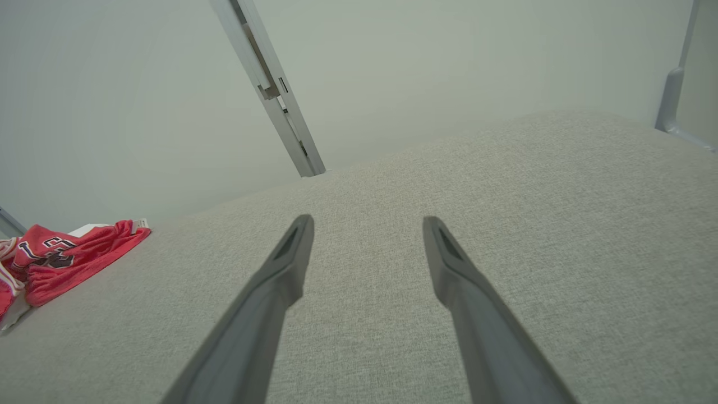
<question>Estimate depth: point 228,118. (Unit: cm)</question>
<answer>70.7 centimetres, roughly.</answer>
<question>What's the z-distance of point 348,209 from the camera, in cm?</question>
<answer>The depth is 34.0 centimetres.</answer>
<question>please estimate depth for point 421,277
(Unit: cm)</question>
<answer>Close to 22.9 centimetres.</answer>
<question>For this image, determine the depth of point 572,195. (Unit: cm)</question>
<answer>Depth: 25.4 centimetres.</answer>
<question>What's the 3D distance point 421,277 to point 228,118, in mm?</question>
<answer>Looks like 674 millimetres.</answer>
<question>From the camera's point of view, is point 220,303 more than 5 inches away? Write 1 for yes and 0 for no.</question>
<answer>1</answer>
